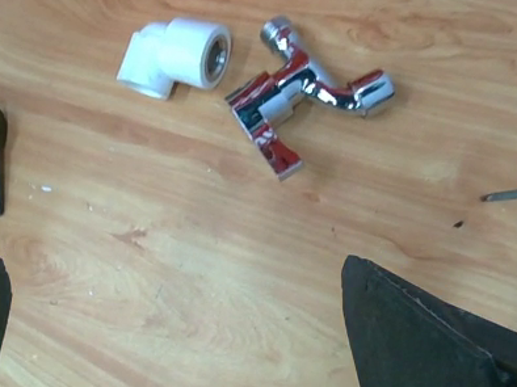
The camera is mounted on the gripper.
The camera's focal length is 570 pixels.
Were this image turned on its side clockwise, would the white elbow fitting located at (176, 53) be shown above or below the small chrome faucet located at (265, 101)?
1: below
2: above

2

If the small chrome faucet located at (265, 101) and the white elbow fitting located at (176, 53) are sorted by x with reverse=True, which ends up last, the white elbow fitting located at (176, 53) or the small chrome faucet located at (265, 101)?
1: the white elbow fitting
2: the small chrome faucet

1

